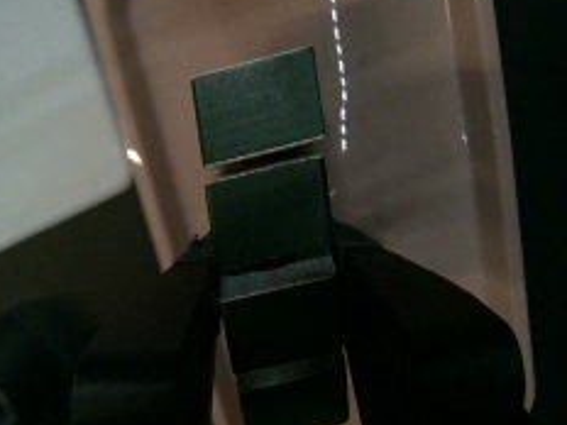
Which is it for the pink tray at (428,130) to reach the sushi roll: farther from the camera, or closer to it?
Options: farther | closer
closer
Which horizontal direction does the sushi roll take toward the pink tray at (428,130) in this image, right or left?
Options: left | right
right
